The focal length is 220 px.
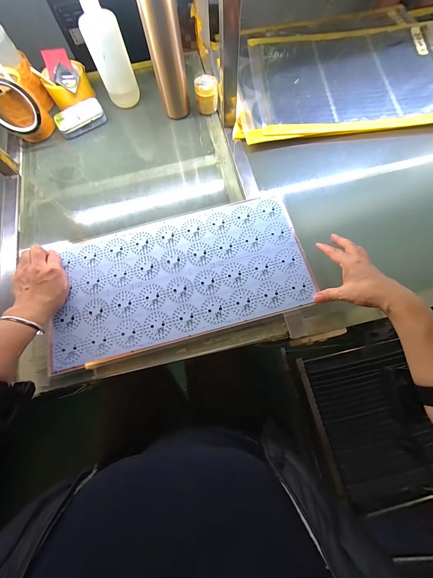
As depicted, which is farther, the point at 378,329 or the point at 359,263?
the point at 378,329

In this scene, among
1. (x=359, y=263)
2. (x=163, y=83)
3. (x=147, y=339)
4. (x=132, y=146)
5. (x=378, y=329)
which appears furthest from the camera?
(x=132, y=146)

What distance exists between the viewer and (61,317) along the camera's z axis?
0.41m

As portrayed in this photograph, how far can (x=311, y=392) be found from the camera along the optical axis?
62.1 cm

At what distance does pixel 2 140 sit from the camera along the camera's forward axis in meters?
0.54

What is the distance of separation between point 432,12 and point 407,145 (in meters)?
0.52

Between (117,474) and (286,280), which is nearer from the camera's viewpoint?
(117,474)

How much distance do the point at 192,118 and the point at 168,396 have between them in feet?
2.27

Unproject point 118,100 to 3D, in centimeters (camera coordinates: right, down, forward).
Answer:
(-23.4, -44.9, 53.5)

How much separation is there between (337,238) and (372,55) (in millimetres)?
576

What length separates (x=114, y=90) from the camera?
0.51m

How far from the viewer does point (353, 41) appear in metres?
0.61

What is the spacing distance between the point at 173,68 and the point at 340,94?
0.40 meters

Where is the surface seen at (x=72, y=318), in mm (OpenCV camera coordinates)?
(-260, 53, 403)

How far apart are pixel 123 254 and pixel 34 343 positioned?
22.1 cm

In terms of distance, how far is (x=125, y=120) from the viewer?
0.58 metres

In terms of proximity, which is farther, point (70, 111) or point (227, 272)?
point (70, 111)

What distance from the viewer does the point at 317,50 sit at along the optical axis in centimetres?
60.3

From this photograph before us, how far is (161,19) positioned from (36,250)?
45.2cm

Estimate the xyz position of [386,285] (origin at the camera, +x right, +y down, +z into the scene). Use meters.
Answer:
(0.239, -0.005, 0.314)

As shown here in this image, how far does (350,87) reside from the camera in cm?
54.5

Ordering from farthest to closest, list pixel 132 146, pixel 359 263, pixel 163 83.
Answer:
pixel 132 146, pixel 163 83, pixel 359 263

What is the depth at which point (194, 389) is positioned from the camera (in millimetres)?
591
